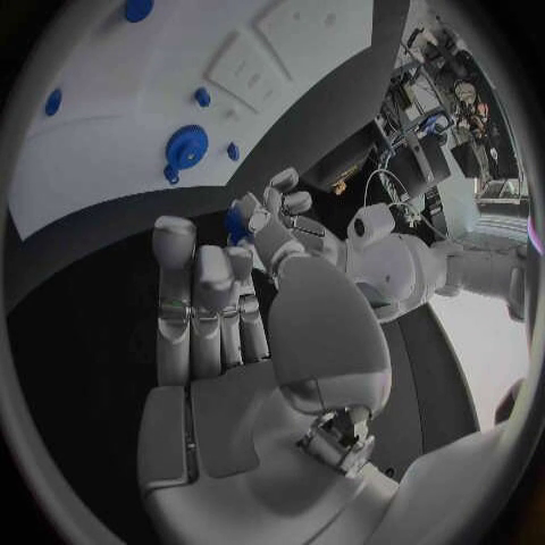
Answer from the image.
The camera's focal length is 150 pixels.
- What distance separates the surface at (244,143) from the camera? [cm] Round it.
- 24 centimetres.
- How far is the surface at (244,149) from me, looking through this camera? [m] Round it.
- 0.26 metres.
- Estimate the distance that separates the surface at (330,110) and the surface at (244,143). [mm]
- 231 millimetres.
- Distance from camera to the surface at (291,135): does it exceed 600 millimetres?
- No.
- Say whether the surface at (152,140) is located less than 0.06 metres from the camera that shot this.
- No.
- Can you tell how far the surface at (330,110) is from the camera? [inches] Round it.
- 11 inches.
